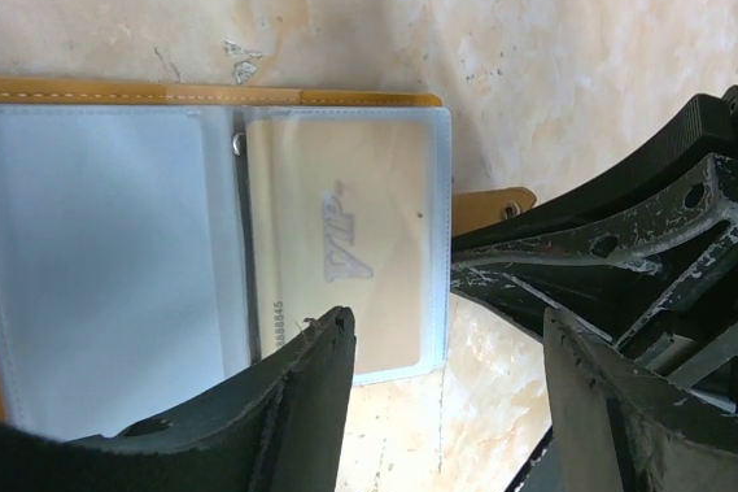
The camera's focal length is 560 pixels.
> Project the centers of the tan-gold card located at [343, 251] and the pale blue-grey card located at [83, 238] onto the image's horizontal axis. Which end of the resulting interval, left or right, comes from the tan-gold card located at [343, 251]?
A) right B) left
A
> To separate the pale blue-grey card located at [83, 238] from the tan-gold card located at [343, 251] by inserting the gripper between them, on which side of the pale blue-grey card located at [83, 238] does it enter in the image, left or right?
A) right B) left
A
